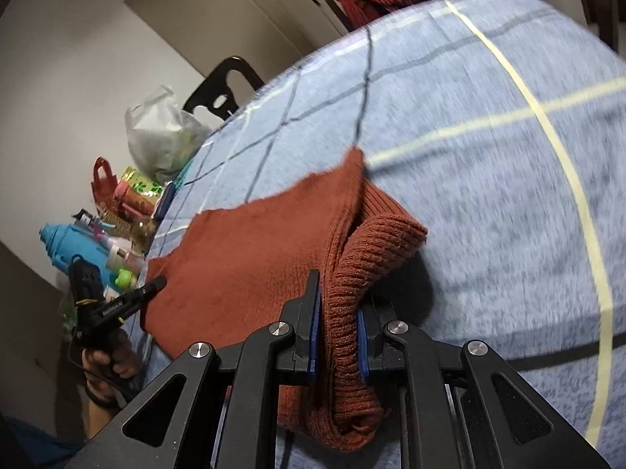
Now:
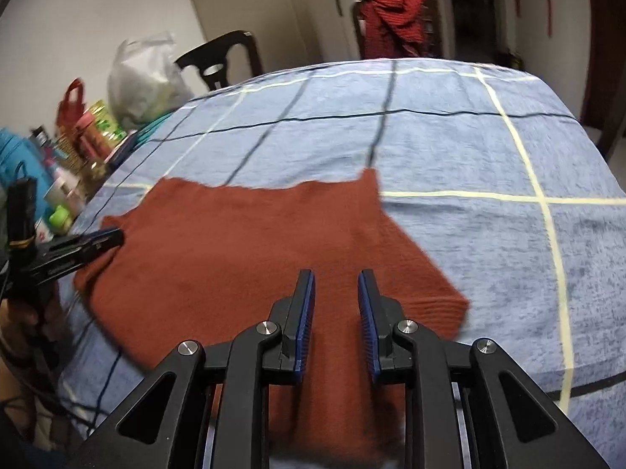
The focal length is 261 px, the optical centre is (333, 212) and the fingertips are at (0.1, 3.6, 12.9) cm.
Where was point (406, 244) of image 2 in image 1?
[390, 211]
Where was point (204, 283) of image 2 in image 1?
[233, 294]
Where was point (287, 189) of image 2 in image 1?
[289, 190]
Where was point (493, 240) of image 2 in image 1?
[487, 172]
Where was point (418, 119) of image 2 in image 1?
[398, 74]
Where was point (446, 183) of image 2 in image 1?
[431, 128]
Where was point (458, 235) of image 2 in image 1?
[448, 179]
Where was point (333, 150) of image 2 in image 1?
[327, 136]
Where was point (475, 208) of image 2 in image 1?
[462, 143]
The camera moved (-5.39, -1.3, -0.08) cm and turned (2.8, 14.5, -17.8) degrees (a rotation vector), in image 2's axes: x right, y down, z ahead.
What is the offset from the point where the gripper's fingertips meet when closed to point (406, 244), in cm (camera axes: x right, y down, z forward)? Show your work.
In image 1: (390, 211)
Lens distortion: small
Without the rotation = (390, 211) rotated by (-2.8, -14.5, 17.8) degrees = (320, 231)
Parallax in x = 320 − 406 = -86 px
Pixels from centre = 320 − 333 = -13 px
Depth = (focal length × move right − pixels from centre × move ahead) ÷ parallax = (261 × (-5.39) − (-13) × (-0.08)) ÷ (-86) = (-1406.79 − 1.04) ÷ (-86) = -1407.83 ÷ (-86) = 16.4 cm
Right of the camera = (x − centre x) × depth ÷ focal length = (406 − 333) × 16.4 ÷ 261 = 4.6 cm
Down from the camera = (y − centre y) × depth ÷ focal length = (244 − 212) × 16.4 ÷ 261 = 2.0 cm
From the fingertips = (right, down, depth) − fingertips = (4.6, 2.0, 16.4) − (0.1, 3.6, 12.9) = (4.5, -1.6, 3.5) cm
Between the fingers? no
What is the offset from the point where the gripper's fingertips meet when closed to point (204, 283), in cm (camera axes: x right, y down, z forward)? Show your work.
In image 1: (233, 294)
Lens distortion: significant, but it mostly cancels in the depth
Without the rotation = (233, 294) rotated by (-2.8, -14.5, 17.8) degrees = (118, 270)
Parallax in x = 118 − 204 = -86 px
Pixels from centre = 118 − 333 = -215 px
Depth = (focal length × move right − pixels from centre × move ahead) ÷ parallax = (261 × (-5.39) − (-215) × (-0.08)) ÷ (-86) = (-1406.79 − 17.2) ÷ (-86) = -1423.99 ÷ (-86) = 16.6 cm
Right of the camera ≈ -9.3 cm
Down from the camera ≈ 5.0 cm
From the fingertips = (right, down, depth) − fingertips = (-9.3, 5.0, 16.6) − (0.1, 3.6, 12.9) = (-9.4, 1.4, 3.7) cm
Between the fingers? no
